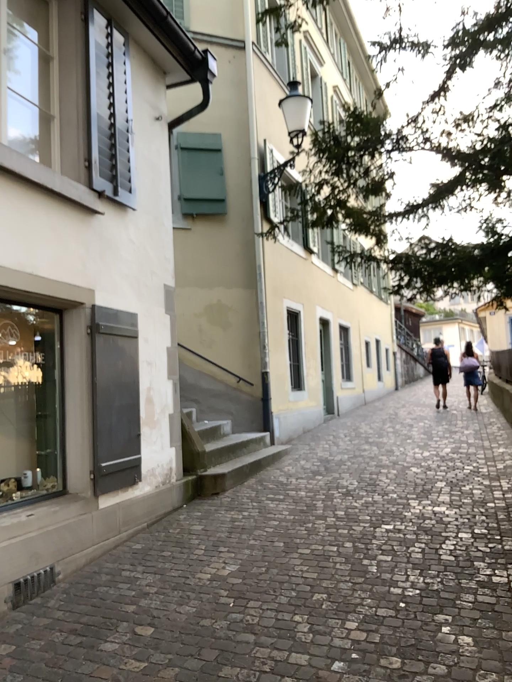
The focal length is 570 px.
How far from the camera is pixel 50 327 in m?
4.25

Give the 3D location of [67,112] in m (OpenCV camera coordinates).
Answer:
(-1.50, -1.79, 4.51)

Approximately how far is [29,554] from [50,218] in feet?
7.35

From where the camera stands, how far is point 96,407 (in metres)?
4.37

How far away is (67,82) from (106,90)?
34cm

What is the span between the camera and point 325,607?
10.8ft

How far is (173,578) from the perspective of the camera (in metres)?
3.78

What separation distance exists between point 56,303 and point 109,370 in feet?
2.16

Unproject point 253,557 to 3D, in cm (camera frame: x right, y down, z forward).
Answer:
(-3, 155, 410)

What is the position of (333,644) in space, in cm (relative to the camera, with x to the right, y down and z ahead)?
(38, 154, 290)

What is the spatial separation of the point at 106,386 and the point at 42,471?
2.56 feet

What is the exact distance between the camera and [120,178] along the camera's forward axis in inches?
188

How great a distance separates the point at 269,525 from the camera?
4.80 m

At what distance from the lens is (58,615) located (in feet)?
10.8

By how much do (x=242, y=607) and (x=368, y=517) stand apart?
187cm

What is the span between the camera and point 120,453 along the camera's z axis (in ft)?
14.9

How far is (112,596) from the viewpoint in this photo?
3520mm
